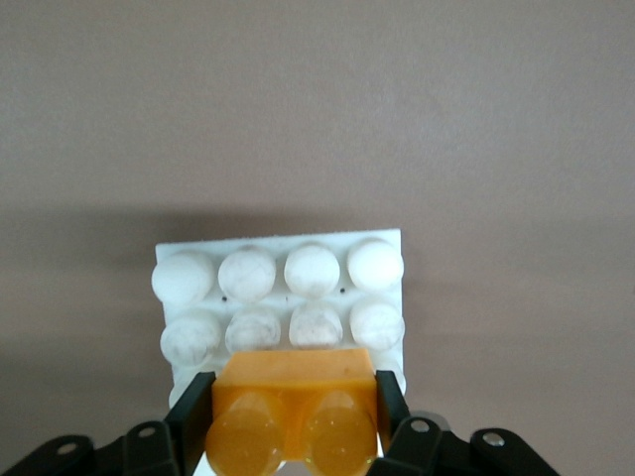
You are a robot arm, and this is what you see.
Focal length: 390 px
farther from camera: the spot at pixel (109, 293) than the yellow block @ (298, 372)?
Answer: Yes
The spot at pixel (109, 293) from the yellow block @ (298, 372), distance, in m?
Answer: Around 0.122 m
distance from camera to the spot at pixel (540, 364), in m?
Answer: Around 0.225 m
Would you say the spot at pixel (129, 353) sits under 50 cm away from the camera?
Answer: Yes
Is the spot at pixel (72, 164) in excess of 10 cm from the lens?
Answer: Yes
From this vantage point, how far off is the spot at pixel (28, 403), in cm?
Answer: Around 21.3 cm
